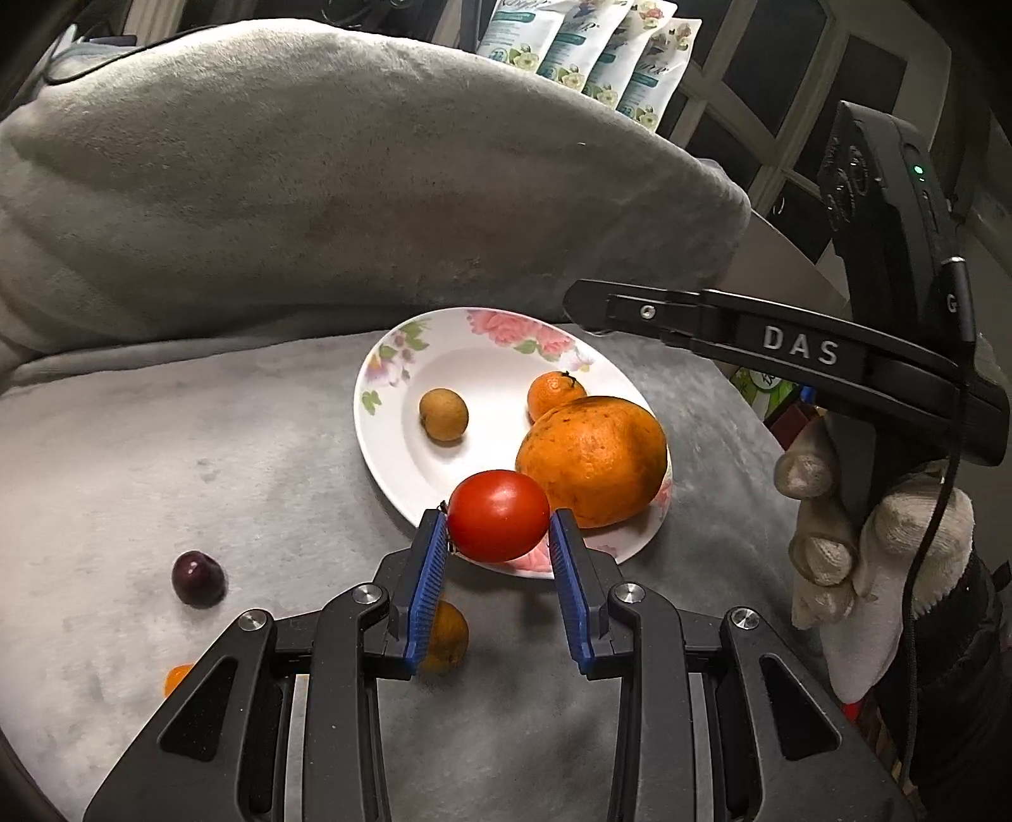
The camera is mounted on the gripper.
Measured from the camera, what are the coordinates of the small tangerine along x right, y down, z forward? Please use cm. (3.2, -1.5, 22.0)
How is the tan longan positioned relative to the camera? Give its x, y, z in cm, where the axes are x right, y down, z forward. (-2.7, -0.2, 19.5)
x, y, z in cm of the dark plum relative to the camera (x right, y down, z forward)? (-11.5, 6.1, 10.6)
